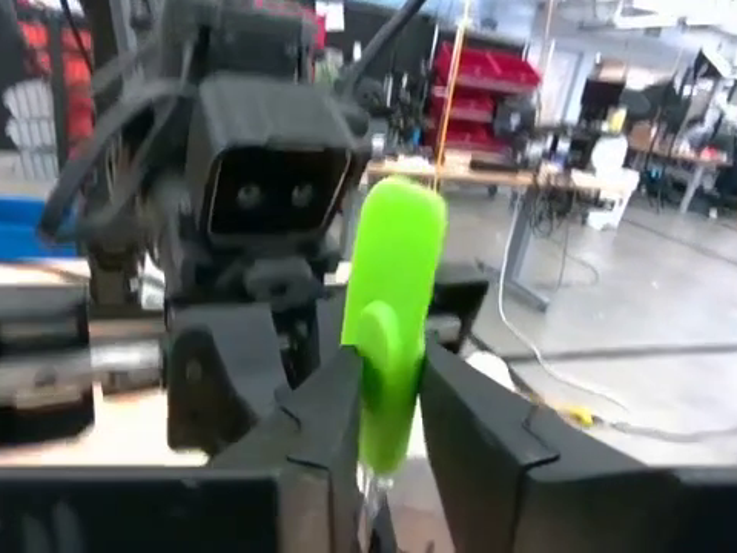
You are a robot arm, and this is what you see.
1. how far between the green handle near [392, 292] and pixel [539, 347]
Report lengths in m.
2.554 m
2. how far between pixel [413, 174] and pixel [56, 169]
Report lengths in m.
1.713 m
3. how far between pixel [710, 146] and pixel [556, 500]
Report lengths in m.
6.383 m
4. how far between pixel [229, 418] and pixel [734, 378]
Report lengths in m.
3.012 m
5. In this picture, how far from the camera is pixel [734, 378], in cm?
250.2 cm
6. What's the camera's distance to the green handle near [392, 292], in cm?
9.8 cm
